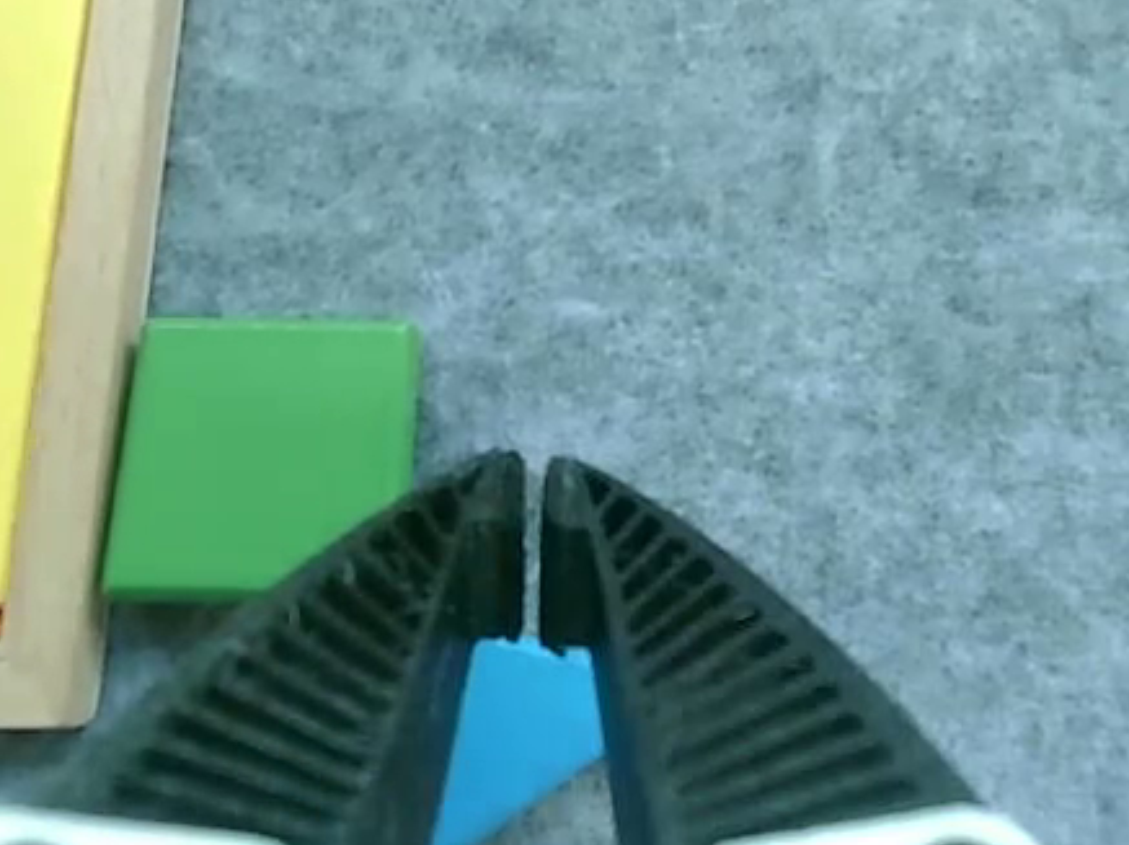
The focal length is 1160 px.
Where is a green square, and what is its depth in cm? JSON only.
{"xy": [262, 453], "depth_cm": 14.4}
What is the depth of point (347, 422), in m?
0.146
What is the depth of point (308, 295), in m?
0.160
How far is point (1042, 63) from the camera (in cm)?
17.0
